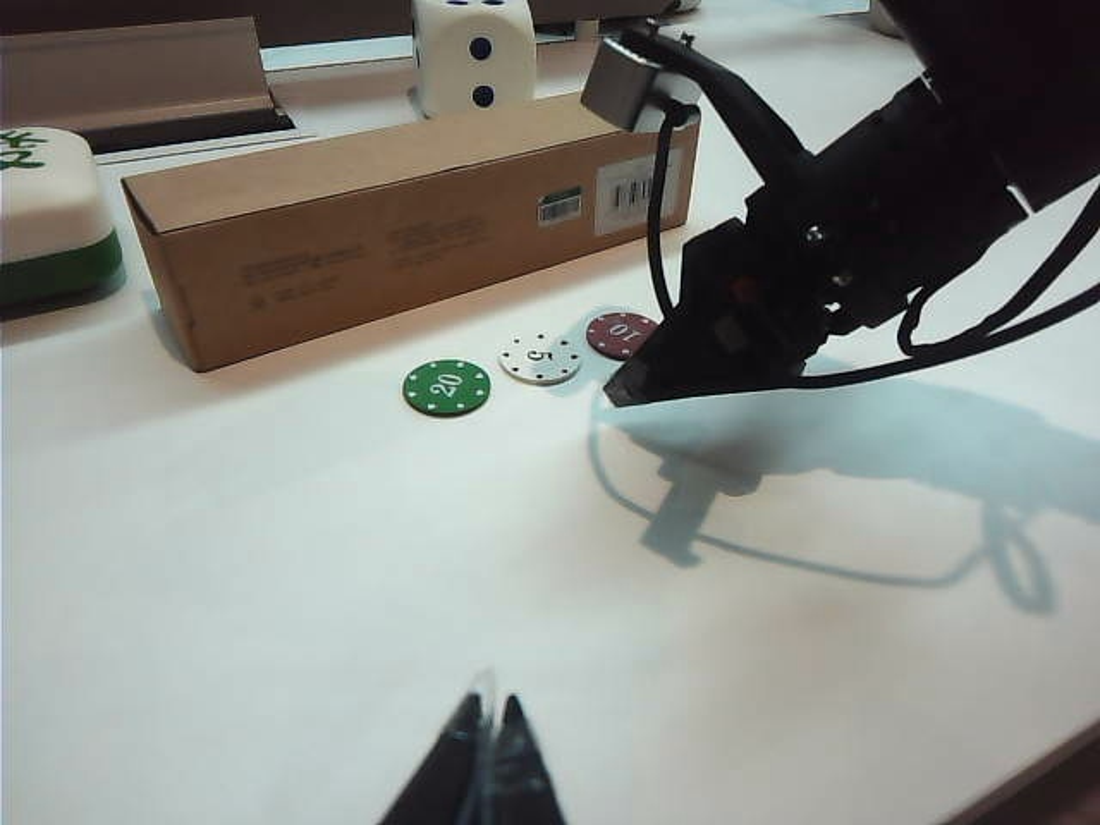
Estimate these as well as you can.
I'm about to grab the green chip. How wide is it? 3.7 cm.
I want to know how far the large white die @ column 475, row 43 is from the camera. 54.6 cm.
